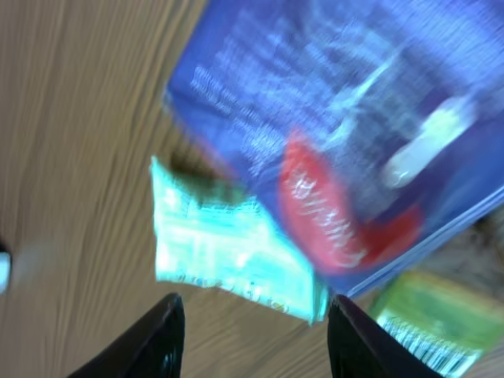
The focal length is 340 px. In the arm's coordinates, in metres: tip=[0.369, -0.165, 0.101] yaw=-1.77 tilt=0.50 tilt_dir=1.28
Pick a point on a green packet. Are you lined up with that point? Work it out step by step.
Green packet: at (444, 309)
Going straight down, the gripper lands at: (313, 235)
Gap right in the image ≈ 0.050 m
Gap up in the image ≈ -0.020 m
Image right, in the arm's axes = (cos(yaw), sin(yaw)) = (cos(-1.77), sin(-1.77)) = (-0.198, -0.980)
Image up, in the arm's axes = (-sin(yaw), cos(yaw)) = (0.980, -0.198)
Move = gap right × image right + gap up × image up = 0.050 × (-0.198, -0.980) + (-0.020) × (0.980, -0.198) = (-0.029, -0.045) m
New position = tip + move = (0.369, -0.165) + (-0.029, -0.045) = (0.340, -0.210) m
Length of the move = √((-0.029)² + (-0.045)²) = 0.054 m
Lined up (within 0.02 m)? 0.054 ≥ 0.02, so no
